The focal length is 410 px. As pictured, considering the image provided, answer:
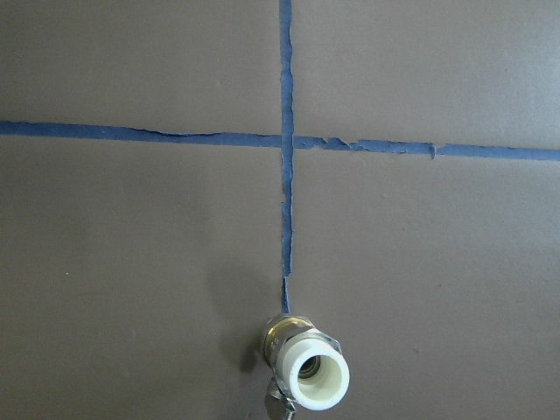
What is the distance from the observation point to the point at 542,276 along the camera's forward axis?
0.356 meters

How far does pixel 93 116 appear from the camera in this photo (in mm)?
293

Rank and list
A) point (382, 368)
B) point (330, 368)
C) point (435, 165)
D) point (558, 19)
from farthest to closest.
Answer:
1. point (558, 19)
2. point (435, 165)
3. point (382, 368)
4. point (330, 368)

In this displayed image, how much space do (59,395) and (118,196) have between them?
5.54 inches

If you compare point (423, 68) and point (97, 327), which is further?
point (423, 68)

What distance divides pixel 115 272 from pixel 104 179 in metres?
0.067

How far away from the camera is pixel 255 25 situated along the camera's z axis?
0.322 m

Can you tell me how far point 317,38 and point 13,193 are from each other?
254mm

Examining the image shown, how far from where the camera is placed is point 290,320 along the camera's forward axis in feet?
0.926

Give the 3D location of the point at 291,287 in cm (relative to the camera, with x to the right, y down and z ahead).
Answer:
(0.9, 5.8, 31.2)

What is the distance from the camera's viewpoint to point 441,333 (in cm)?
33.3

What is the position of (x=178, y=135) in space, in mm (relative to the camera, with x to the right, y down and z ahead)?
(-76, -58, 303)

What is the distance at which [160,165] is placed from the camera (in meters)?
0.299

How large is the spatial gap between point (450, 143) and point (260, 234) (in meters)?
0.182

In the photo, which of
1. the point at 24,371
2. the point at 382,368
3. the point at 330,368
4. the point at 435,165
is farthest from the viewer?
the point at 435,165

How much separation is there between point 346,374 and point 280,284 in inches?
4.13

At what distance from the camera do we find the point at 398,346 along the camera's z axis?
32.5 centimetres

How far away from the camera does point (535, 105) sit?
36.8cm

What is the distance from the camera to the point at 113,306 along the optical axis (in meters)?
0.286

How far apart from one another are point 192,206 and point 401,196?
0.551ft

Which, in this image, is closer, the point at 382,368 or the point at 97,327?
the point at 97,327

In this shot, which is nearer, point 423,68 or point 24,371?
point 24,371

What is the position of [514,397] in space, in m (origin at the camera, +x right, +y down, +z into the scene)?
(0.197, 0.157, 0.342)
